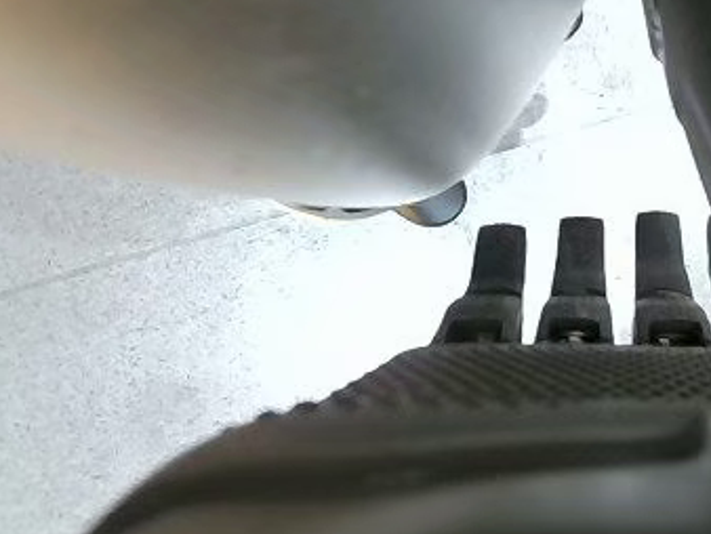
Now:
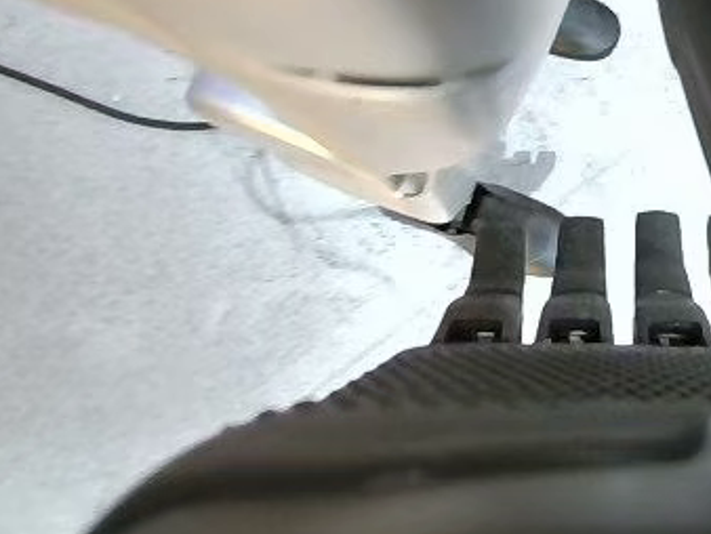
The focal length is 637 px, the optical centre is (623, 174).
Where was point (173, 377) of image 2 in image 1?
[17, 187]
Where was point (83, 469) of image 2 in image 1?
out of view
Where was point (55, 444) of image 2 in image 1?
out of view
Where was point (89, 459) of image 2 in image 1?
out of view
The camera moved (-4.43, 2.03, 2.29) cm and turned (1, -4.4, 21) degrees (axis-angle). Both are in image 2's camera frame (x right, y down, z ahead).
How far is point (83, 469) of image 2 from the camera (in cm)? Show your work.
Match in image 1: out of view, so can't triangulate
Depth ≈ 49.1 cm
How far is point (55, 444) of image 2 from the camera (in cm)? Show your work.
Match in image 1: out of view, so can't triangulate
Depth ≈ 49.0 cm
